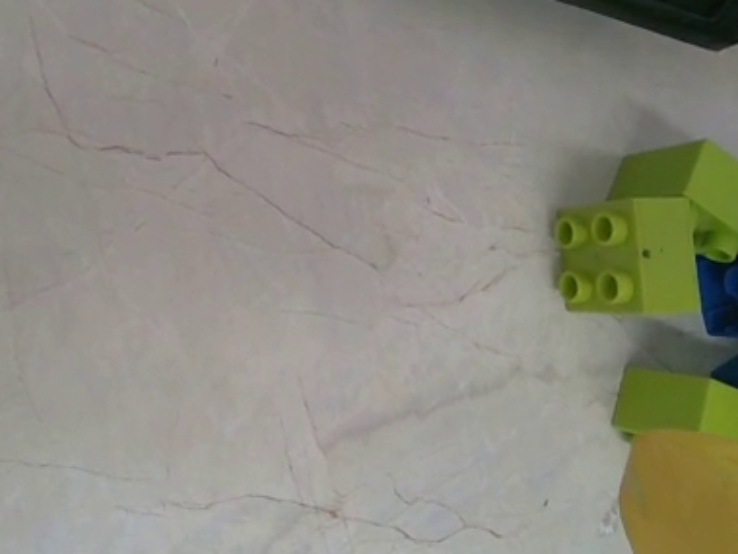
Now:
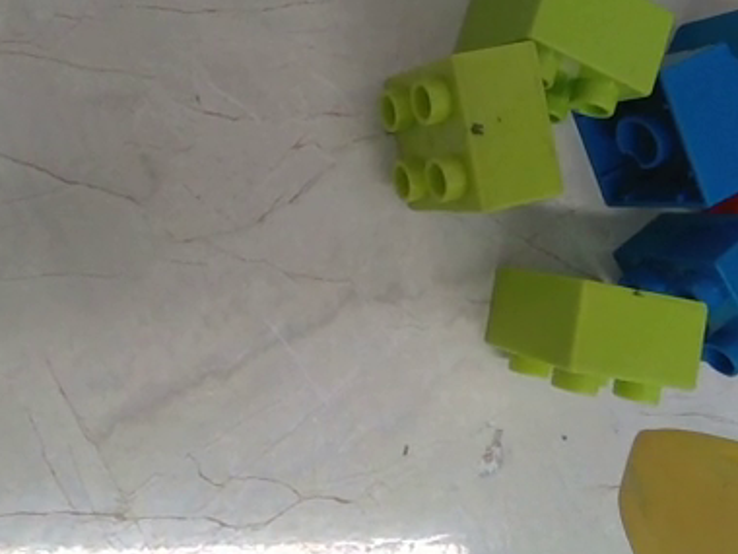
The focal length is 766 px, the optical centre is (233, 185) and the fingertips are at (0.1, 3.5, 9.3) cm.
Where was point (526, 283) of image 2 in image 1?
[654, 379]
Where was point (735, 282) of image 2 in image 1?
out of view
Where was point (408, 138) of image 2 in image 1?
[576, 255]
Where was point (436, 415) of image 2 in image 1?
[570, 477]
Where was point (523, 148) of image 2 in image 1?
[675, 273]
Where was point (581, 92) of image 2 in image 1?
[711, 240]
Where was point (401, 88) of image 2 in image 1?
[578, 217]
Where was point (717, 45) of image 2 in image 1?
out of view
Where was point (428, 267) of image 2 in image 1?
[575, 357]
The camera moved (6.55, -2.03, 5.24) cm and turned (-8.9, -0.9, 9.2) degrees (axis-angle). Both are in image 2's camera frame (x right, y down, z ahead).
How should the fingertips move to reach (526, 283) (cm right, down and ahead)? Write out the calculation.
In image 1: (654, 379)
Lens distortion: small
Corrected for the turn = (654, 379) rotated by (8.9, 0.9, -9.2) degrees = (677, 189)
Disparity in x = 677 − 526 = 151 px
Pixels from centre = 677 − 233 = 444 px
Depth = (focal length × move right − pixels from centre × move ahead) / disparity = (766 × 6.55 − 444 × 5.24) / 151 = (5017.3 − 2326.56) / 151 = 2690.74 / 151 = 17.8 cm
Right of the camera = (x − centre x) × depth / focal length = (526 − 233) × 17.8 / 766 = 6.8 cm
Down from the camera = (y − centre y) × depth / focal length = (283 − 185) × 17.8 / 766 = 2.3 cm
Offset = (right, down, depth) − fingertips = (6.8, 2.3, 17.8) − (0.1, 3.5, 9.3) = (6.7, -1.2, 8.5) cm
Between the fingers? no
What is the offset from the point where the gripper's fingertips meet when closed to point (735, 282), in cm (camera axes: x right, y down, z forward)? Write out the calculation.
In image 1: out of view, so can't triangulate
Estimated depth ≈ 16.3 cm
Right of the camera = (x − centre x) × depth / focal length = (735 − 233) × 16.3 / 766 = 10.7 cm
Down from the camera = (y − centre y) × depth / focal length = (282 − 185) × 16.3 / 766 = 2.1 cm
Offset = (right, down, depth) − fingertips = (10.7, 2.1, 16.3) − (0.1, 3.5, 9.3) = (10.6, -1.4, 7.0) cm
Between the fingers? no
